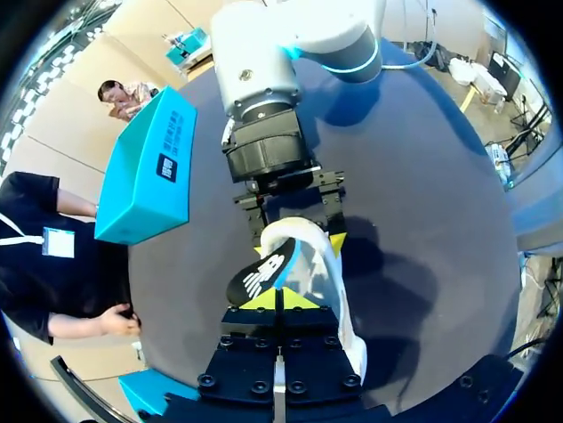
Which is nearest the camera out of the point at [273, 95] and the point at [438, 209]? Tell me briefly.
That would be the point at [273, 95].
Give an estimate of the distance between the point at [273, 95] and the point at [438, 209]. Tell me briefly.
They're about 27.4 centimeters apart.
At what distance from the camera does the point at [358, 307] appear? Tell me briefly.
Approximately 22.2 centimeters.
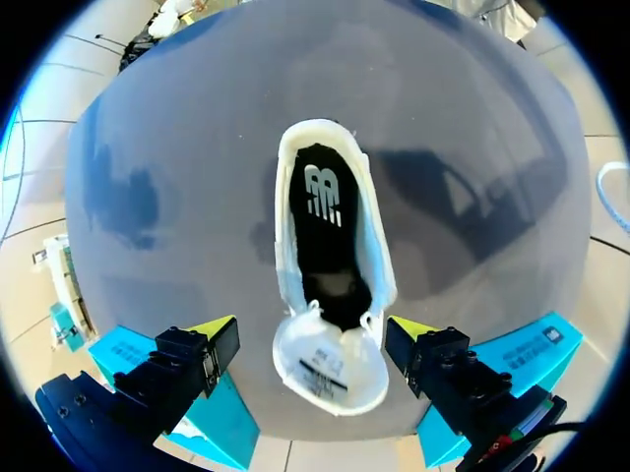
Which is nearest the camera out of the black insole at [321, 226] and the point at [205, 144]? Tell me briefly.
That would be the black insole at [321, 226].
Give an estimate of the distance between the point at [205, 144] and the point at [329, 135]. Tell me briefly.
They're about 19.9 centimeters apart.
At what distance from the camera does the point at [436, 338] appear? Tell me briefly.
Approximately 7.3 centimeters.
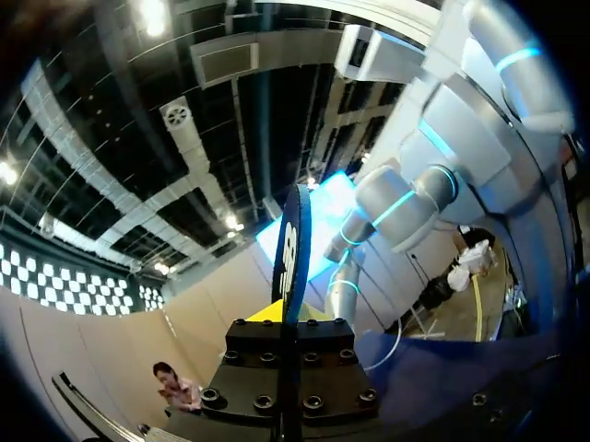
Which is nearest the camera out of the point at [430, 323] and the point at [138, 294]? Tell me briefly.
That would be the point at [430, 323].
Give an estimate of the distance between the point at [170, 159] and the point at [430, 323]. Tell me briefly.
They're about 618.5 centimeters apart.
At what distance from the camera does the point at [170, 159] appear? Tell me briefly.
Approximately 427.5 centimeters.
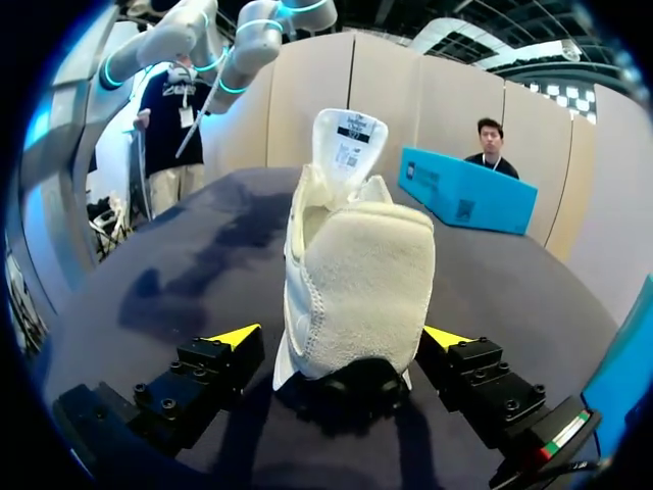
Which is nearest the camera out of the shoe at [357, 275] and the point at [401, 192]? Tell me briefly.
That would be the shoe at [357, 275].
Give an estimate of the distance between the shoe at [357, 275] and the point at [233, 211]. Tell me briefly.
They're about 39.3 centimeters apart.
At what distance from the camera does the point at [274, 349] appear? Tell me briefly.
Approximately 14.7 centimeters.
